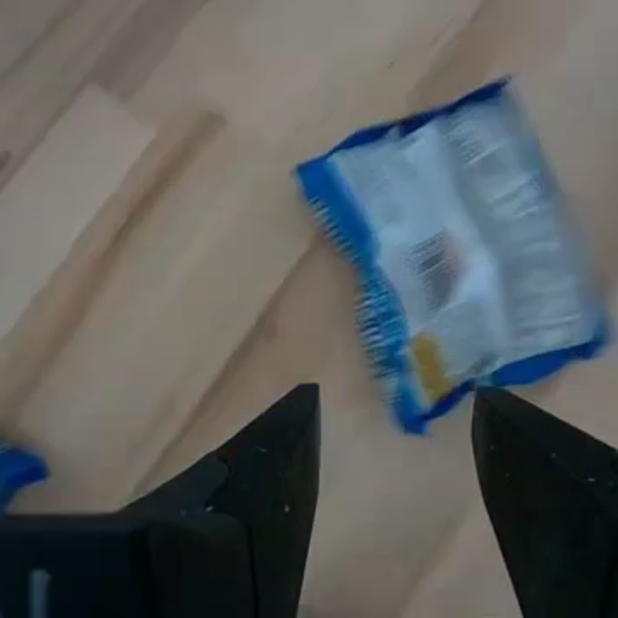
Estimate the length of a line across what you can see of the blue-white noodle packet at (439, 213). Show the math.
Physical size ≈ 13.0 cm
Edge pixels: (403, 121), (508, 384)
Size in pixels = sqrt((508 - 403)^2 + (384 - 121)^2) = 283 px
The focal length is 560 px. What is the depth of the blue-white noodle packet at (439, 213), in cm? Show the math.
Depth = focal length * physical size / size in pixels = 560 * 13.0 / 283 = 25.7 cm
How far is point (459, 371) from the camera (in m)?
0.247
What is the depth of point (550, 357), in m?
0.267
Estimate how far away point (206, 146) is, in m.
0.274
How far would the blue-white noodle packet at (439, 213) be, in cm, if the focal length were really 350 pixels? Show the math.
Depth = focal length * physical size / size in pixels = 350 * 13.0 / 283 = 16.1 cm
